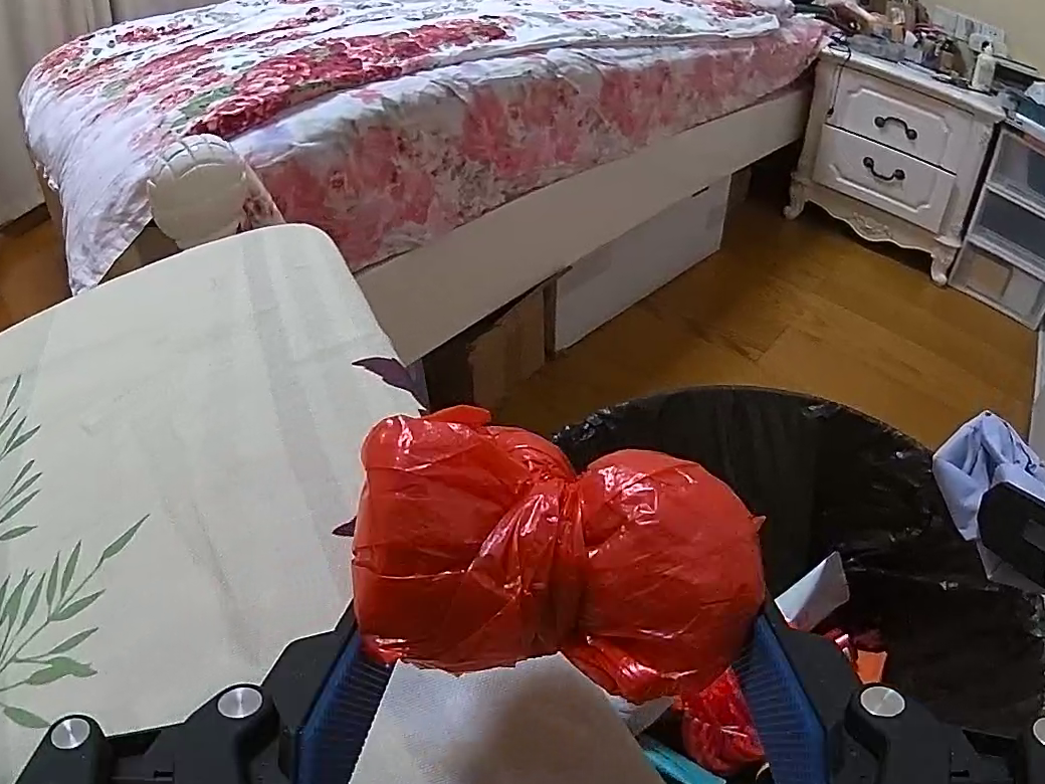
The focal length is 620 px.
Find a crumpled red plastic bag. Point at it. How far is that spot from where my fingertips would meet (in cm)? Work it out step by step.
Where the fingertips would meet: pixel (564, 588), depth: about 13.1 cm
Crumpled red plastic bag: pixel (552, 551), depth: about 9.6 cm
Ahead = object depth - fingertip depth = 9.6 - 13.1 = -3.5 cm
Right of the fingertips: about -0.2 cm
Down from the fingertips: about -1.5 cm
Total distance = sqrt(ahead^2 + right^2 + down^2) = sqrt((-3.5)^2 + (-0.2)^2 + (-1.5)^2) = 3.8 cm
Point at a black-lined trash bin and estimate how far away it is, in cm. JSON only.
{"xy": [881, 490], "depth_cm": 31.4}
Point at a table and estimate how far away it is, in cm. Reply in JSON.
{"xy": [59, 480], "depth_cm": 17.6}
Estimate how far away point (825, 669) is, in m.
0.08
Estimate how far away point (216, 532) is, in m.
0.17
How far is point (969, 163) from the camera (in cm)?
128.0
